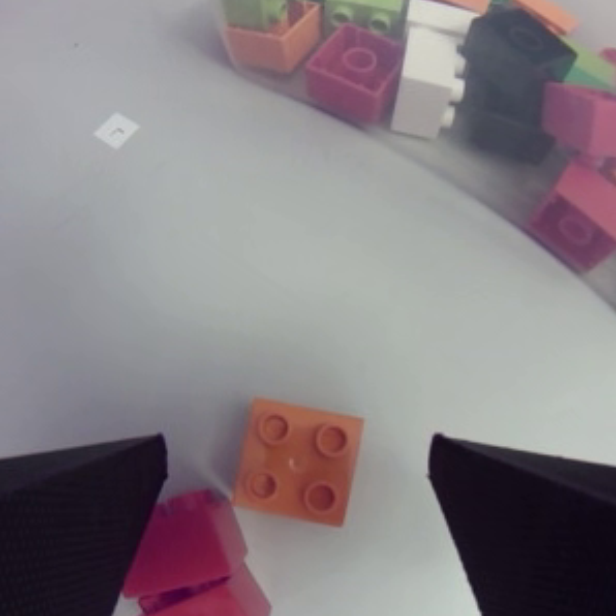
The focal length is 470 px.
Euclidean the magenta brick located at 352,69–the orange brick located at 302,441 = 122 mm
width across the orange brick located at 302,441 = 30 mm
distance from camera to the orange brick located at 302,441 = 126 mm
